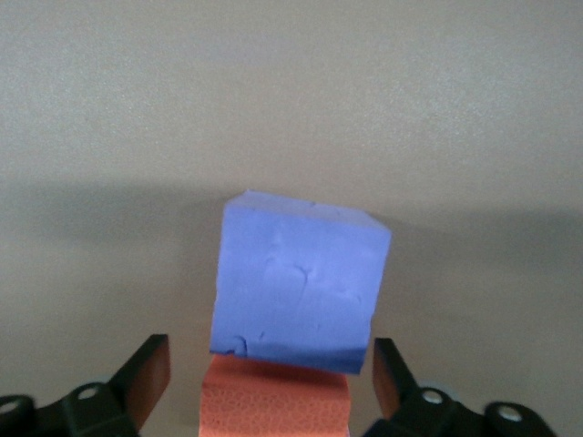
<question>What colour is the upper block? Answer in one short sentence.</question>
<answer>The upper block is blue with a slight purple tint.</answer>
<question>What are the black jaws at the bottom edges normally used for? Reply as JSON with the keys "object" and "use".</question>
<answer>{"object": "gripper jaws", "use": "grasping and holding objects"}</answer>
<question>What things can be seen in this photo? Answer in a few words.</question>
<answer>Two foam-like blocks, gripper fingers, plain surface</answer>
<question>Say the depth of the point at (225, 150). Tell me briefly.</question>
<answer>I'd say 18.0 centimetres.</answer>
<question>Which one is deeper in the image, the point at (81, 63) or the purple block near (300, 277)? Tell me briefly.</question>
<answer>I'd go with the point at (81, 63).</answer>
<question>Tell me the depth offset from the orange block near (273, 406) to the point at (532, 55). Tell me briefly.</question>
<answer>Just about 3.5 centimetres.</answer>
